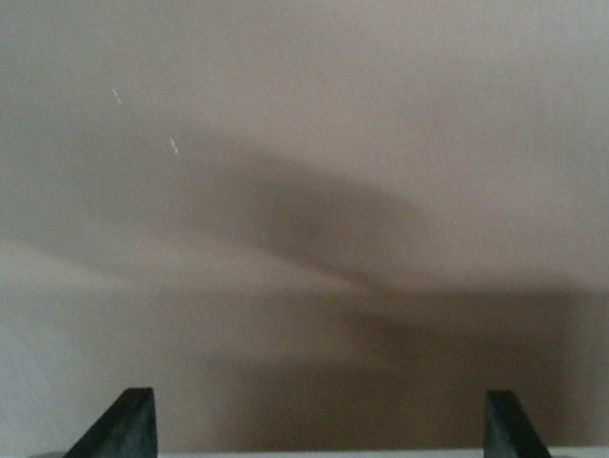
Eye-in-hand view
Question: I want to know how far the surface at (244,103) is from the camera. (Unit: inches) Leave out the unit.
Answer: 7.7

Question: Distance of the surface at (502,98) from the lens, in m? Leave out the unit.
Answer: 0.183

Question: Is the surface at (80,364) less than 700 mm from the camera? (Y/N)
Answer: Y

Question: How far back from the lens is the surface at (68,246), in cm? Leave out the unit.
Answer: 23.4

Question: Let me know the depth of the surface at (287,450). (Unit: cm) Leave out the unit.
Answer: 27.4

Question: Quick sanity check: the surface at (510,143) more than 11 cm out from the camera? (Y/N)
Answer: Y

